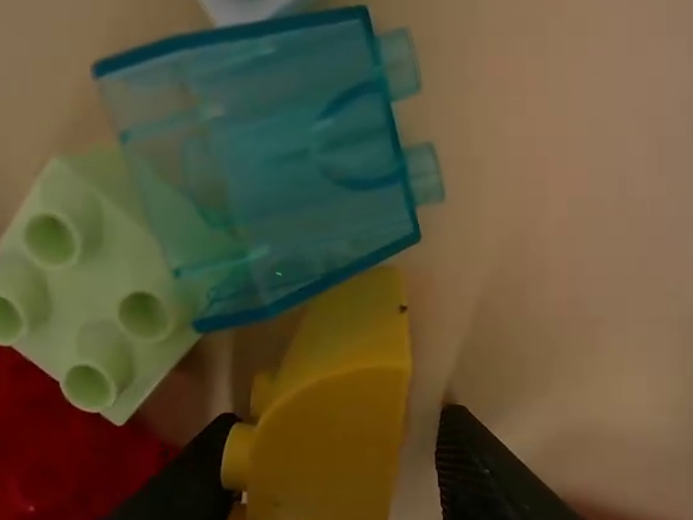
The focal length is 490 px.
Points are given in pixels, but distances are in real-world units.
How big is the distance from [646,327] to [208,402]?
8.6 cm

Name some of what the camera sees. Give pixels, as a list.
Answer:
- transparent teal block (286, 162)

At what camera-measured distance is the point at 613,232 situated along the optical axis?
8.1 cm

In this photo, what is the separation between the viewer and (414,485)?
10.3cm

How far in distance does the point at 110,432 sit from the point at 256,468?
44 millimetres

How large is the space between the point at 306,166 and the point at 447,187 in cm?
3.0

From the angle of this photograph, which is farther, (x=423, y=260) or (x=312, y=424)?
(x=423, y=260)

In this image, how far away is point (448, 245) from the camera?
0.09 m

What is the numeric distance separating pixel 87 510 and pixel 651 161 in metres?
0.11

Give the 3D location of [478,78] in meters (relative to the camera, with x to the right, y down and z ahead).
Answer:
(0.021, -0.028, 0.076)

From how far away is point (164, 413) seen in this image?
0.10 meters

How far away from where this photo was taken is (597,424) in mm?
94

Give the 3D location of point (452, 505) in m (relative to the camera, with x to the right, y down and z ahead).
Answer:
(0.019, 0.043, 0.085)

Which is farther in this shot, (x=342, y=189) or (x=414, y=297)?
(x=414, y=297)

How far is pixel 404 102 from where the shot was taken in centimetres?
7.8

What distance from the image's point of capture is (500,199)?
82 mm

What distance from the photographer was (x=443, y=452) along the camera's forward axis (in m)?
0.09
